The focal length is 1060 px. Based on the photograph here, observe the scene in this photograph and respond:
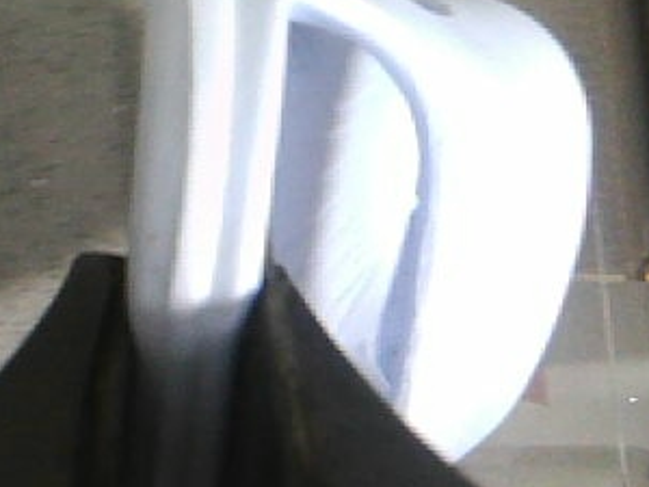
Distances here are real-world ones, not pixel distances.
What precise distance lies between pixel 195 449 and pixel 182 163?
29 mm

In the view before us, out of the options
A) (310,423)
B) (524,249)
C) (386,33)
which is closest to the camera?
(310,423)

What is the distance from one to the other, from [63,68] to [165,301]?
9.19 inches

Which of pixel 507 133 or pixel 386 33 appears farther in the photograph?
pixel 507 133

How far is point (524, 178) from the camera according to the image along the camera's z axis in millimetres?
192

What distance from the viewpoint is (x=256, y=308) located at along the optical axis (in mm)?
110

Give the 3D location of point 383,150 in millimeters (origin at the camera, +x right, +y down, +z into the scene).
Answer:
(10, -16, 181)

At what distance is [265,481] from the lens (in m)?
0.09

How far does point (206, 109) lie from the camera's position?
0.11 m

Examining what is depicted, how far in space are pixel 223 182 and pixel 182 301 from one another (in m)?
0.01

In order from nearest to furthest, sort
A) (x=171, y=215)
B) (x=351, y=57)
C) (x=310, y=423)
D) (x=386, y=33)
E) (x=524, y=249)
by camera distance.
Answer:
(x=310, y=423) < (x=171, y=215) < (x=386, y=33) < (x=351, y=57) < (x=524, y=249)

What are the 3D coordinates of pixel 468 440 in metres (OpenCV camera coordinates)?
(0.025, 0.035, 0.203)

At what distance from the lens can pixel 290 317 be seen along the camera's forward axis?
0.11 m

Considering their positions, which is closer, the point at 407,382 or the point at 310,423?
the point at 310,423

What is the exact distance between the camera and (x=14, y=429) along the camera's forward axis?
0.08 meters

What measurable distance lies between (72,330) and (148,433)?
0.02 metres

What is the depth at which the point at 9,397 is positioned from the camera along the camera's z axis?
86mm

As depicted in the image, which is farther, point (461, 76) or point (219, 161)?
point (461, 76)

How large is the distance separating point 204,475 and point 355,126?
0.08 metres

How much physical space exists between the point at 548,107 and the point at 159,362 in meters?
0.12

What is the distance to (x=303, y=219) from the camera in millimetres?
178

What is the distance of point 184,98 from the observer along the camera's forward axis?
110mm

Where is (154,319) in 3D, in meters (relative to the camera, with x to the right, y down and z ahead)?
(-0.017, 0.008, 0.108)
